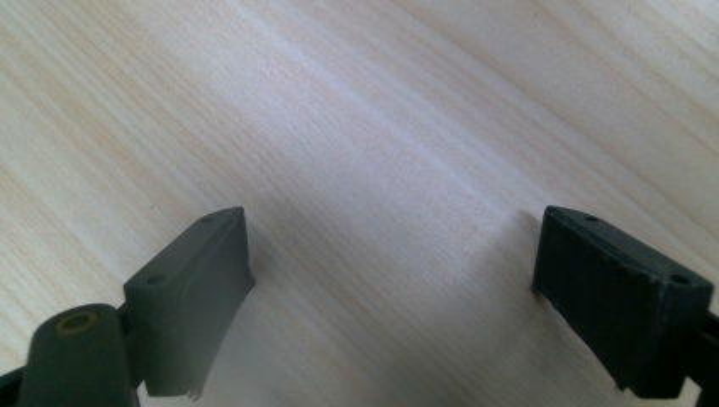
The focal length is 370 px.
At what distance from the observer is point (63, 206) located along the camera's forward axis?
11.0 centimetres

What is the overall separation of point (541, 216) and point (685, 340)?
0.162ft

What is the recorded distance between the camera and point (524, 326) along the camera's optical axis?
0.104m

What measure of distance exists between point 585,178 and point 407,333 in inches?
2.70

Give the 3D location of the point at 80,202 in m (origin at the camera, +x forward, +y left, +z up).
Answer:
(0.110, 0.084, 0.000)

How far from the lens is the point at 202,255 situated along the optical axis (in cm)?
7.0

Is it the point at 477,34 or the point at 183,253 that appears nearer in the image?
the point at 183,253

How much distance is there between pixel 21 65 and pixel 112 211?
0.056m

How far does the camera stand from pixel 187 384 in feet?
0.212

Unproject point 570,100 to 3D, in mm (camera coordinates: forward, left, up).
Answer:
(110, -63, 31)

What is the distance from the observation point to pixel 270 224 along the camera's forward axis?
10.8 centimetres

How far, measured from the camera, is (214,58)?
0.113 meters

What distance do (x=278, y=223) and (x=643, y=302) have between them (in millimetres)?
86

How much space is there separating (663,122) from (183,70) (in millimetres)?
146

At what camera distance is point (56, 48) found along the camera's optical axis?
11.5 centimetres

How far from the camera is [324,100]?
0.365 ft

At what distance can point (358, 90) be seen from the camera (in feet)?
0.365

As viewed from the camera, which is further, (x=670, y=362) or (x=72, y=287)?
(x=72, y=287)

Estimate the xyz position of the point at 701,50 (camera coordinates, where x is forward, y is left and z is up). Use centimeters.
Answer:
(11.0, -10.3, 4.6)

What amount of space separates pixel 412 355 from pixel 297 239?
0.152 feet
